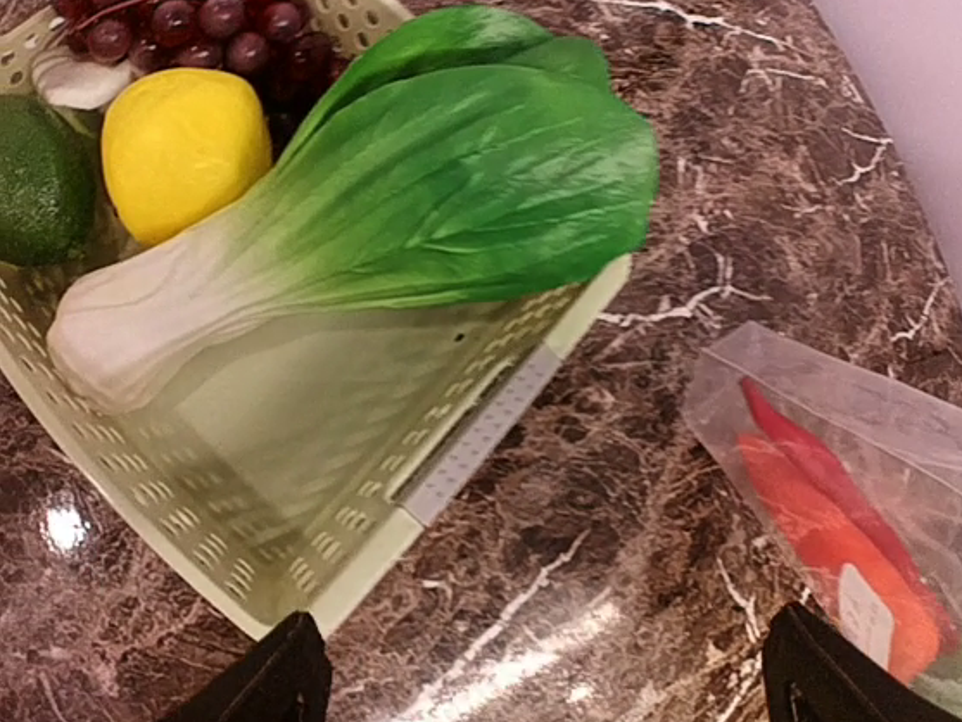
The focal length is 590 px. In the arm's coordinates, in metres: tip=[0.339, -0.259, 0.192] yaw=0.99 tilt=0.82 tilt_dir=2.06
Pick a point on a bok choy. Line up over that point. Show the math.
Bok choy: pixel (486, 173)
Where the gripper would land: (363, 551)
Gap right in the image ≈ 0.010 m
Gap up in the image ≈ 0.123 m
Image right, in the arm's axes = (cos(yaw), sin(yaw)) = (cos(0.99), sin(0.99)) = (0.549, 0.836)
Image up, in the arm's axes = (-sin(yaw), cos(yaw)) = (-0.836, 0.549)
Move = gap right × image right + gap up × image up = 0.010 × (0.549, 0.836) + 0.123 × (-0.836, 0.549) = (-0.097, 0.076) m
Target = tip + move = (0.339, -0.259) + (-0.097, 0.076) = (0.242, -0.183) m
Distance to move = √((-0.097)² + 0.076²) = 0.123 m
Lined up before moving (within 0.02 m)? 0.123 ≥ 0.02, so no
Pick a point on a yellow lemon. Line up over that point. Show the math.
Yellow lemon: pixel (187, 147)
Where the gripper would land: (363, 551)
Gap right in the image ≈ -0.090 m
Gap up in the image ≈ 0.144 m
Image right, in the arm's axes = (cos(yaw), sin(yaw)) = (cos(0.99), sin(0.99)) = (0.549, 0.836)
Image up, in the arm's axes = (-sin(yaw), cos(yaw)) = (-0.836, 0.549)
Move = gap right × image right + gap up × image up = -0.090 × (0.549, 0.836) + 0.144 × (-0.836, 0.549) = (-0.170, 0.004) m
Target = tip + move = (0.339, -0.259) + (-0.170, 0.004) = (0.169, -0.255) m
Distance to move = √((-0.170)² + 0.004²) = 0.170 m
Lined up before moving (within 0.02 m)? 0.170 ≥ 0.02, so no
